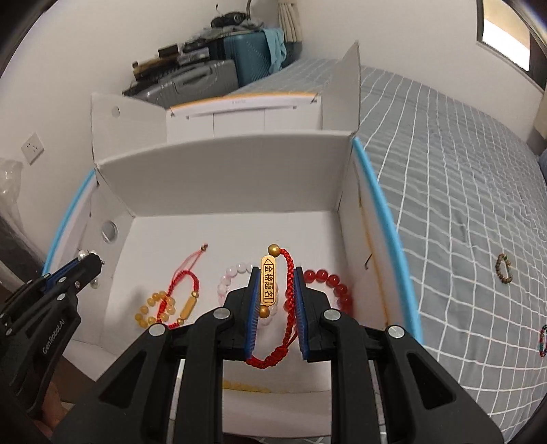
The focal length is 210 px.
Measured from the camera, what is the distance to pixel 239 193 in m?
0.255

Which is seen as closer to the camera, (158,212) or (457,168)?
(158,212)

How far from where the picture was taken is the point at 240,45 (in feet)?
2.147

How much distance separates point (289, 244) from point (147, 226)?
0.220 m

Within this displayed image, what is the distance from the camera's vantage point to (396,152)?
15.85 inches

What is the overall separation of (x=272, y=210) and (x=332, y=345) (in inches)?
8.95

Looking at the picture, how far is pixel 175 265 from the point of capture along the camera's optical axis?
0.242 meters

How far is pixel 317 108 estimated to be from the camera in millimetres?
381

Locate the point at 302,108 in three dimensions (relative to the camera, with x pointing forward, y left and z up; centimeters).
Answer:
(38.2, -4.5, 23.2)

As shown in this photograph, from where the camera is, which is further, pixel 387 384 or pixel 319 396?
pixel 319 396

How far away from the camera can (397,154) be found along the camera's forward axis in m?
0.396

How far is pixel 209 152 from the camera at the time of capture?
0.673ft

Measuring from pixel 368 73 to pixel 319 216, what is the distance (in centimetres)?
93.8

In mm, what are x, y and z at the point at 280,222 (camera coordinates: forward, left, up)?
(274, -1, 0)

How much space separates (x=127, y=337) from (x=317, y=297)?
253mm

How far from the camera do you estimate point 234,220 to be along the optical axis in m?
0.279

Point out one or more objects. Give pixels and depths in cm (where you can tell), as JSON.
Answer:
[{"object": "red cord bracelet", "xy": [185, 283]}, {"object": "grey checked bed", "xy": [462, 171]}, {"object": "brown bead bracelet", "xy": [505, 268]}, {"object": "gold plate", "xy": [268, 286], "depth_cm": 11.6}, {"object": "yellow bead bracelet", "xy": [150, 309]}, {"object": "multicoloured bracelet", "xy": [543, 341]}]

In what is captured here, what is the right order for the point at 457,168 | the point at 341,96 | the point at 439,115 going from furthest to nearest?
the point at 439,115 > the point at 457,168 > the point at 341,96
